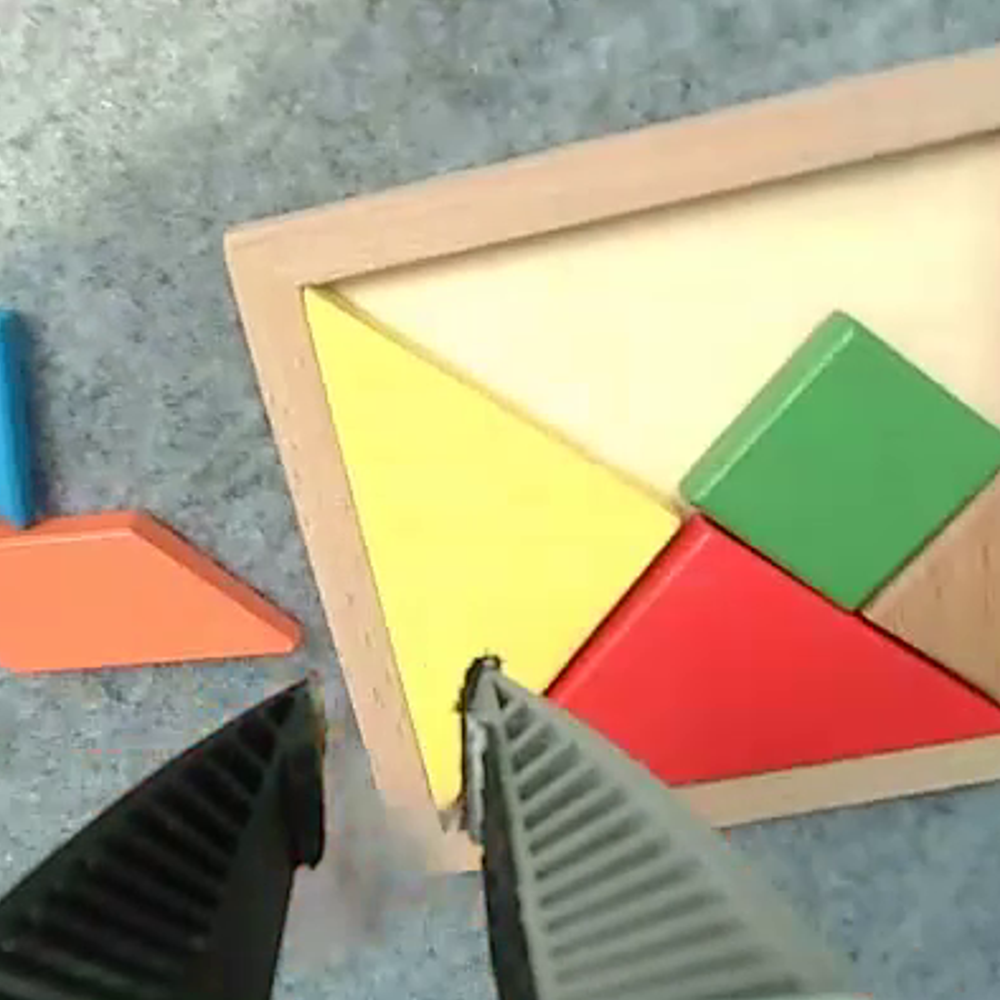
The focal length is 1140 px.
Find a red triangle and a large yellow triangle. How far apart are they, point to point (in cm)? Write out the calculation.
Red triangle: at (727, 671), depth ≈ 18.7 cm
Large yellow triangle: at (506, 539), depth ≈ 17.7 cm
Offset in the image plane ≈ 4.3 cm
Depth offset = 18.7 - 17.7 = 1.0 cm
Distance = √(offset in the image plane² + depth offset²) = √(4.3² + 1.0²) = 4.4 cm
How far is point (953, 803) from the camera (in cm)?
20.6
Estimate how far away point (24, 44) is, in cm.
16.0
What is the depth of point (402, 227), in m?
0.160
